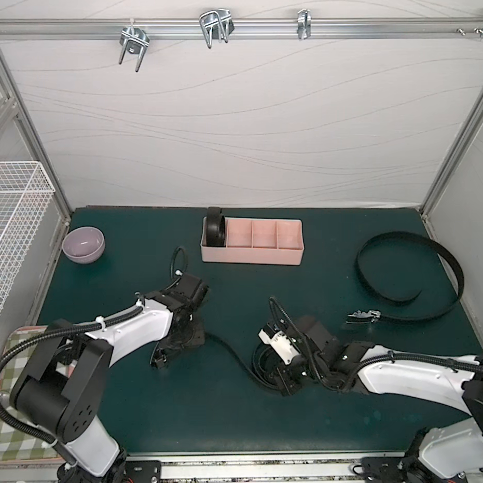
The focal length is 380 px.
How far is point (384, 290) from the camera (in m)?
1.02
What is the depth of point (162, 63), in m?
0.89
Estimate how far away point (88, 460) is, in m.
0.58
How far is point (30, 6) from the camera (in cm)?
80.9
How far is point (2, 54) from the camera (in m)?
0.88
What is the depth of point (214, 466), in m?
0.78
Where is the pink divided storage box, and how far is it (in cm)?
(278, 242), 114.8 cm
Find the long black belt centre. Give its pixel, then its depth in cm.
(215, 226), 102.9 cm
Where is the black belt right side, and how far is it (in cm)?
(355, 316), 95.5 cm
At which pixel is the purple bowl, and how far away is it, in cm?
(83, 245), 109.9 cm
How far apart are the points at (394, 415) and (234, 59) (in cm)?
88.9
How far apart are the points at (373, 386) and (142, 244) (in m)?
0.72
